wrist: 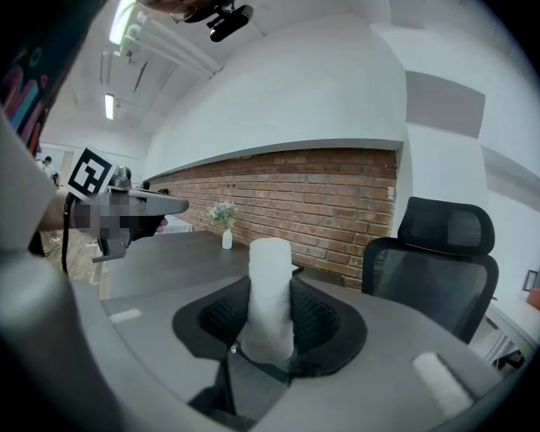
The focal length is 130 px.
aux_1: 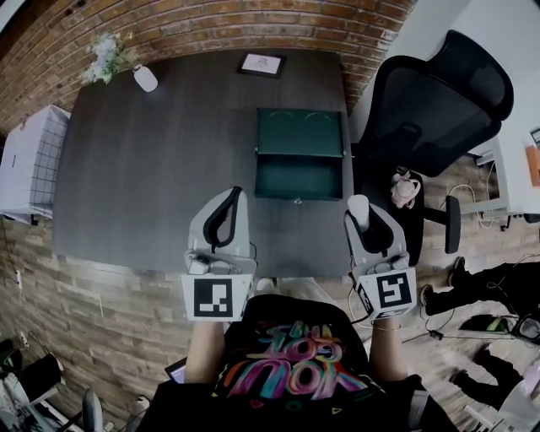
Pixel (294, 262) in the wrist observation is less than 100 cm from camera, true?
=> yes
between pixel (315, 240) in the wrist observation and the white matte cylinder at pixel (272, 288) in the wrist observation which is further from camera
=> pixel (315, 240) in the wrist observation
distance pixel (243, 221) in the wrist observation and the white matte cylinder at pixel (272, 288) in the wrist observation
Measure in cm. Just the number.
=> 86.2
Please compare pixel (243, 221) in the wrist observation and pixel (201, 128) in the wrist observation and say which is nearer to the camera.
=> pixel (243, 221) in the wrist observation
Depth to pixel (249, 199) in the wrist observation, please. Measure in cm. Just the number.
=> 91.3
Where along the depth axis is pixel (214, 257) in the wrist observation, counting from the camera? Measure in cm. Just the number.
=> 65.3
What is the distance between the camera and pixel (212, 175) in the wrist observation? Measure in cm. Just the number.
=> 115.7
